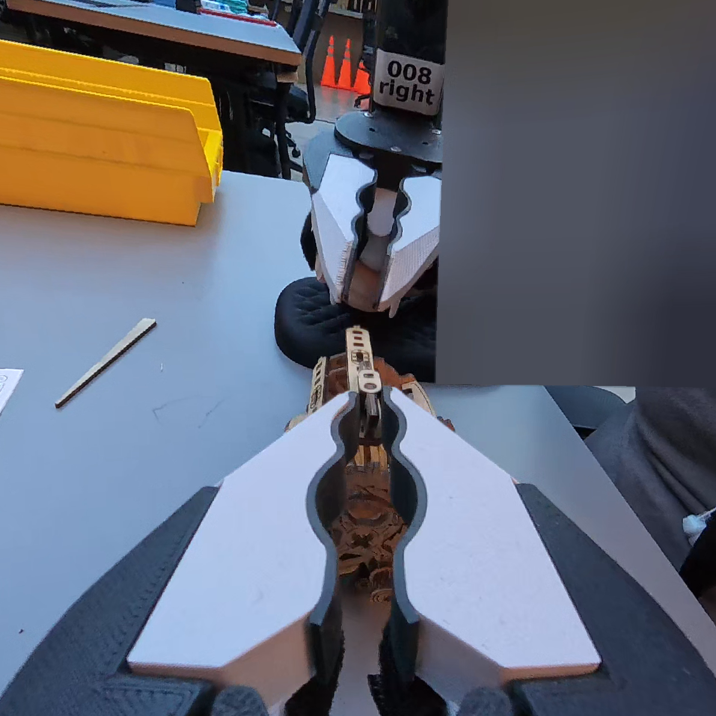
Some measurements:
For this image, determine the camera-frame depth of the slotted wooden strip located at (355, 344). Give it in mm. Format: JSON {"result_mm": 181}
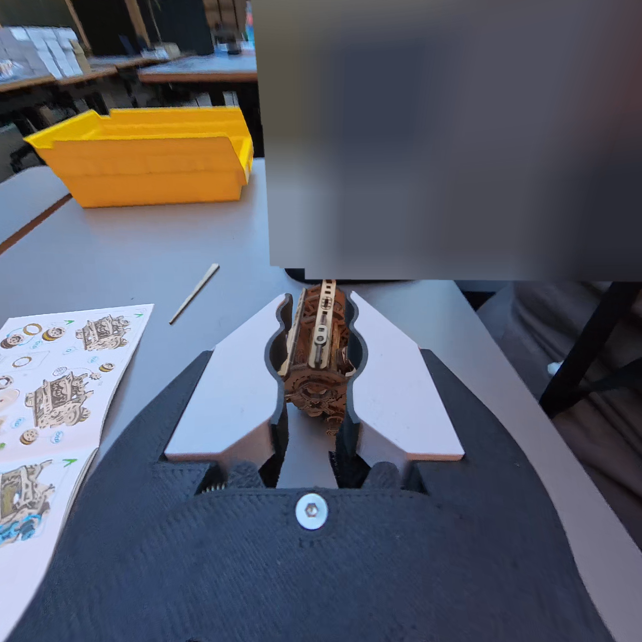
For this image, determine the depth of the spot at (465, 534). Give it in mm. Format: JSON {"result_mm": 47}
